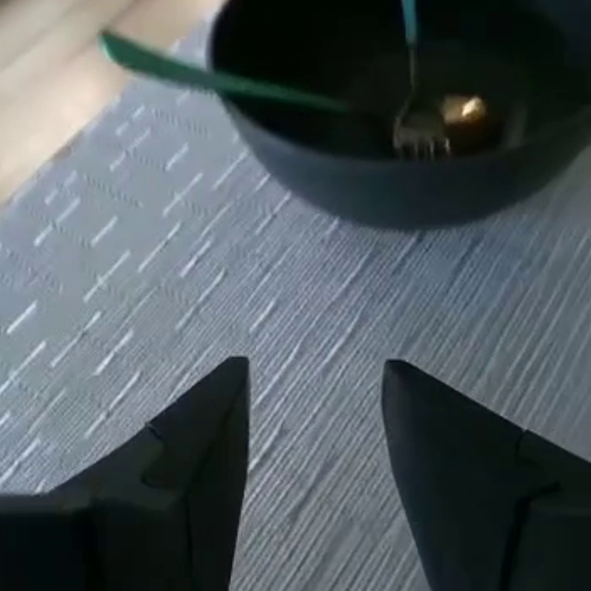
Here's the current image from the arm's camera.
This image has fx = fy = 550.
On which side, left or right, of the fingers is the bowl located at (543, 46)?
Answer:
Right
Compute the displacement from the fingertips to the green utensil located at (127, 53) in the end-effector frame. I need it in meters.
Answer:
0.055 metres to the left, 0.067 metres up, 0.080 metres forward
What's the approach distance from the fingertips to the bowl located at (543, 46) in meters?
Answer:
0.147 metres
